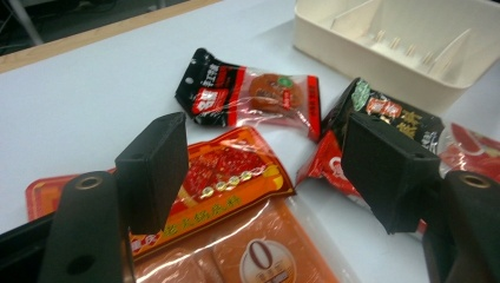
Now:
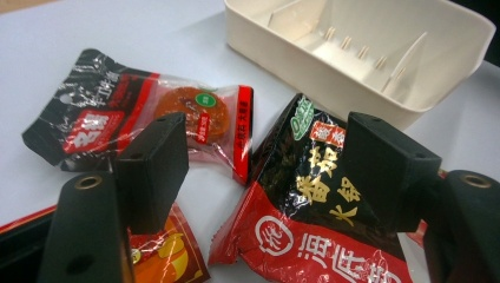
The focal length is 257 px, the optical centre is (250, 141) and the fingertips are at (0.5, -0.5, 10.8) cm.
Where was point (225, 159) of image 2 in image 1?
[303, 122]
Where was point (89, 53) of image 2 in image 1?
[200, 51]
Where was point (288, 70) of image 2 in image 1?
[346, 62]
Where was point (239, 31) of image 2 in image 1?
[306, 34]
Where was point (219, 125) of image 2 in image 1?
[297, 99]
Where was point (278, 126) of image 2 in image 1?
[342, 100]
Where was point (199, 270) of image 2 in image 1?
[290, 188]
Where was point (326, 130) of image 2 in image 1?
[379, 104]
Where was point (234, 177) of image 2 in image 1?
[309, 135]
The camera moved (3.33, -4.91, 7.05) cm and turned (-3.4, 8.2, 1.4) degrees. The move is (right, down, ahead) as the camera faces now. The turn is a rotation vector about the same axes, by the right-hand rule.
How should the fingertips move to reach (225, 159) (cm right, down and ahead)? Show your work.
In image 1: (303, 122)
Lens distortion: small
Without the rotation = (303, 122) rotated by (3.4, -8.2, -1.4) degrees = (265, 106)
Shift in y = 106 - 159 = -53 px
Pixels from centre = 106 - 141 = -35 px
Depth = (focal length * move down - pixels from centre * move ahead) / shift = (257 * (-4.91) - (-35) * 7.05) / (-53) = (-1261.87 - (-246.75)) / (-53) = -1015.12 / (-53) = 19.2 cm
Right of the camera = (x - centre x) * depth / focal length = (225 - 250) * 19.2 / 257 = -1.9 cm
Down from the camera = (y - centre y) * depth / focal length = (159 - 141) * 19.2 / 257 = 1.3 cm
Offset = (right, down, depth) - fingertips = (-1.9, 1.3, 19.2) - (0.5, -0.5, 10.8) = (-2.4, 1.8, 8.4) cm
Would closing now pinch that exact spot? no
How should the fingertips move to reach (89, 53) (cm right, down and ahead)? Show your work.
In image 1: (200, 51)
Lens distortion: small
Without the rotation = (200, 51) rotated by (3.4, -8.2, -1.4) degrees = (156, 31)
Shift in x = 156 - 89 = 67 px
Pixels from centre = 156 - 250 = -94 px
Depth = (focal length * move right - pixels from centre * move ahead) / shift = (257 * 3.33 - (-94) * 7.05) / 67 = (855.81 - (-662.7)) / 67 = 1518.51 / 67 = 22.7 cm
Right of the camera ~ -14.4 cm
Down from the camera ~ -7.9 cm
Offset = (right, down, depth) - fingertips = (-14.4, -7.9, 22.7) - (0.5, -0.5, 10.8) = (-14.9, -7.4, 11.9) cm
Would closing now pinch that exact spot? no
